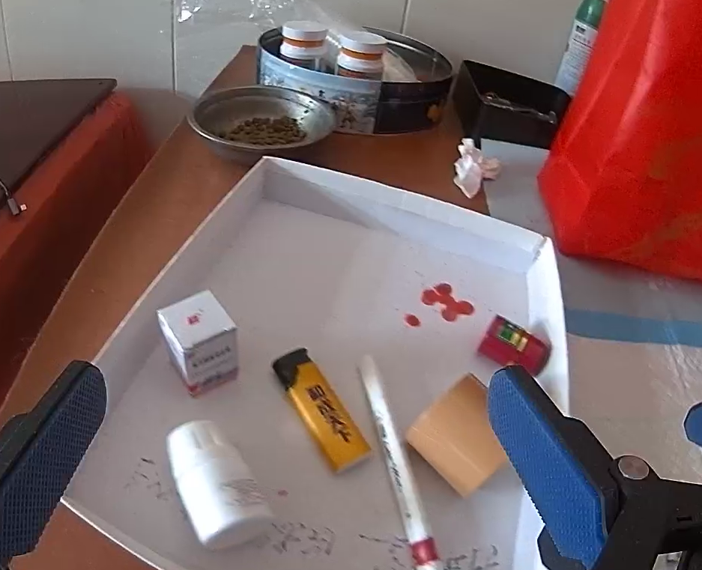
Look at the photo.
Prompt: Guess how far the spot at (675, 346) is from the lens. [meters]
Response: Looks like 0.349m.

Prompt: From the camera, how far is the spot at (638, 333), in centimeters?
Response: Around 35.3cm.

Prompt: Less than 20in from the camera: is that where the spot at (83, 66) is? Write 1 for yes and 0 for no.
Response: 0

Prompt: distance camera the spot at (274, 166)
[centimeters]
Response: I'd estimate 37.3cm.

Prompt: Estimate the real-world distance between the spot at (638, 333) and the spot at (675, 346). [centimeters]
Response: I get 4.7cm.

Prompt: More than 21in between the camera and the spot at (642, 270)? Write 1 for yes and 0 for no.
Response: 0

